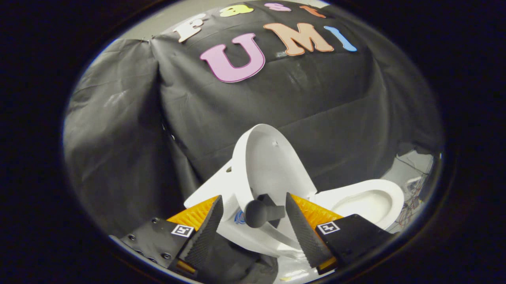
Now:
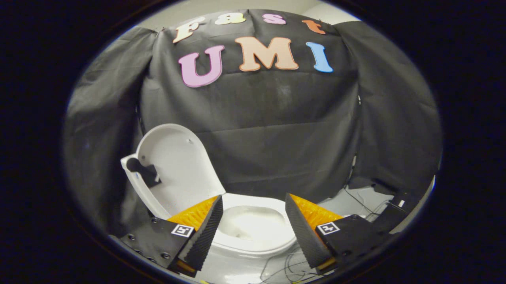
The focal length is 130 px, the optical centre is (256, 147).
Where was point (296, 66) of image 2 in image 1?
[332, 48]
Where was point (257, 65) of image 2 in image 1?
[301, 49]
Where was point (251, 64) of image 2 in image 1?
[295, 48]
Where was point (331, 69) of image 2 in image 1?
[355, 48]
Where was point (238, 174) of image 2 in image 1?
[315, 167]
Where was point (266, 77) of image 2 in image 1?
[312, 60]
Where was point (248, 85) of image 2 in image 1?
[299, 69]
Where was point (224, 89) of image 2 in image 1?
[276, 77]
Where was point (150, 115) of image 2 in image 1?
[187, 129]
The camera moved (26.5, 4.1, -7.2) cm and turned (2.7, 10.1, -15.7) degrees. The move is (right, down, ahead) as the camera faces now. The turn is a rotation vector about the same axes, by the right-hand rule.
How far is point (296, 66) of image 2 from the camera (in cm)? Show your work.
Match in image 1: (332, 48)
Lens distortion: too large to triangulate
Depth by eye: about 58.5 cm
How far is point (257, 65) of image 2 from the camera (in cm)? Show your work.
Match in image 1: (301, 49)
Lens distortion: too large to triangulate
Depth by eye: about 56.6 cm
